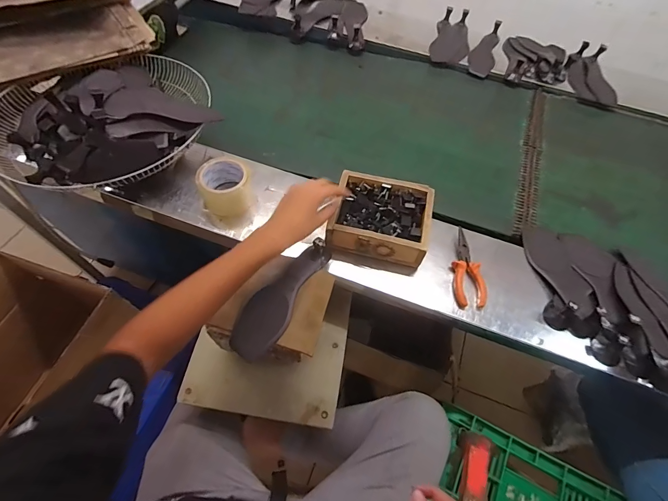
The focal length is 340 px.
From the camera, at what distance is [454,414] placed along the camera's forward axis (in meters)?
0.729

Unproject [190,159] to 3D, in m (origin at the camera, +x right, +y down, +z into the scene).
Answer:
(-0.316, -0.200, 0.758)

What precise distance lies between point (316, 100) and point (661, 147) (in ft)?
2.787

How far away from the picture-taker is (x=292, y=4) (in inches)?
42.37

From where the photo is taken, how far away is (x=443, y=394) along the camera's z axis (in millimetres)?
1061

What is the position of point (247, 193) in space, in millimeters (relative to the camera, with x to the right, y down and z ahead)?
(-165, -109, 660)

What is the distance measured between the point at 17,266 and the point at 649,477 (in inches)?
53.68

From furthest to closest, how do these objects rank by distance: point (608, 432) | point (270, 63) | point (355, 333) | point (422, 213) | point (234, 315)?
point (355, 333) > point (270, 63) > point (608, 432) > point (422, 213) > point (234, 315)

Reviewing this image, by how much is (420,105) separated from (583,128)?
41.4 cm

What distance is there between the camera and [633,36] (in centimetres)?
150.0

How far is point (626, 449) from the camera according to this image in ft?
2.349

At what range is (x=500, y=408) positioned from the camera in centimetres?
118.5

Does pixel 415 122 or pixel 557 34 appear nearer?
pixel 415 122

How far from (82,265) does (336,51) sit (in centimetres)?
110.2

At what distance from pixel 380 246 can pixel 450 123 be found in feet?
1.544

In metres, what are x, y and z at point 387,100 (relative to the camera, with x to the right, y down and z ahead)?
(0.142, -0.399, 0.916)

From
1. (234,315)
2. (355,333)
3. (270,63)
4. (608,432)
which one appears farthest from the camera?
(355,333)

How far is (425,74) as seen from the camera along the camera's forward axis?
0.981m

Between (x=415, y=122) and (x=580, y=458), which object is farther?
(x=580, y=458)

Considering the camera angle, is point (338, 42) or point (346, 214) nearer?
point (346, 214)

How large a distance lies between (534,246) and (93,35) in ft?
3.588

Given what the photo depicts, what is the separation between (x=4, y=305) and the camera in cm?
82.0

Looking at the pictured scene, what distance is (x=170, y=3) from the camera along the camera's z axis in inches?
40.67
